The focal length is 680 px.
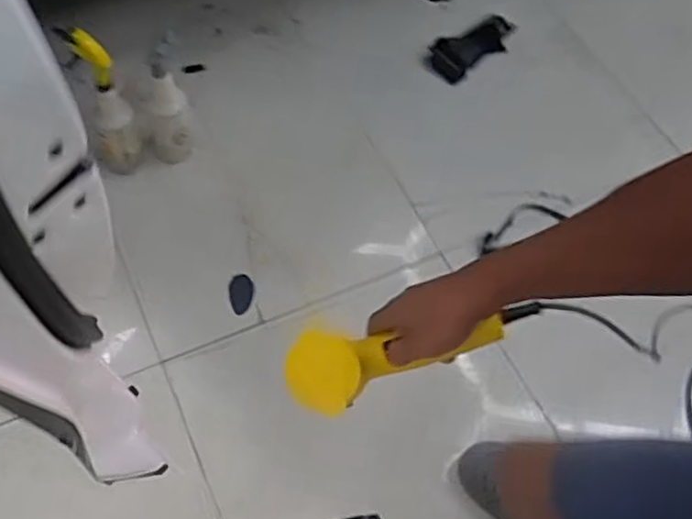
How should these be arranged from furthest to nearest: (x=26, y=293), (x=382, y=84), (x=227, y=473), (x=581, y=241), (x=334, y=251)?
(x=382, y=84) > (x=334, y=251) > (x=227, y=473) > (x=581, y=241) > (x=26, y=293)

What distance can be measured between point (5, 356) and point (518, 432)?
1.080 metres

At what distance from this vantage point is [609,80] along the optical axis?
1.746 meters

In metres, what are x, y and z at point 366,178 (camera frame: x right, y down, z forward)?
(0.039, -0.174, 1.506)

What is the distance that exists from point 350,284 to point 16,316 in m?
1.023

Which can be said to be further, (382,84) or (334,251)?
(382,84)

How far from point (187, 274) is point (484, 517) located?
2.332ft

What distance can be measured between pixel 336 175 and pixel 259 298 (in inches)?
13.26

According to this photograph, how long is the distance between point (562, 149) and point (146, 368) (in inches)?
40.01

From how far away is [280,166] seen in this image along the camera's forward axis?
1.492 metres

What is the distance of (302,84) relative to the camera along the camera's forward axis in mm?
1580

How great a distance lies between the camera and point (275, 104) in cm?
154.0

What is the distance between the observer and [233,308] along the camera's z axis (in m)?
1.317

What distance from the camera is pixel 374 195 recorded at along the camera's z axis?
4.892 feet

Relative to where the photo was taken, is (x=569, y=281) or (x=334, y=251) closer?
(x=569, y=281)

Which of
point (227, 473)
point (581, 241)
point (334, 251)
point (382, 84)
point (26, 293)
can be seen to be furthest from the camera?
point (382, 84)

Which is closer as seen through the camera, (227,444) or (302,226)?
(227,444)

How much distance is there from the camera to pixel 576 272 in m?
0.521

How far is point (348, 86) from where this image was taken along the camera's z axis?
1615 millimetres

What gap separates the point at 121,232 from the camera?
52.52 inches

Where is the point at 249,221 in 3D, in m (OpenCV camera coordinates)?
(-0.206, -0.080, 1.437)

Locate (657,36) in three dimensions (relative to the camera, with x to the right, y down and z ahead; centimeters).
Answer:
(74.1, -53.7, 181.5)

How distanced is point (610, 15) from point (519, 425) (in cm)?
108.7
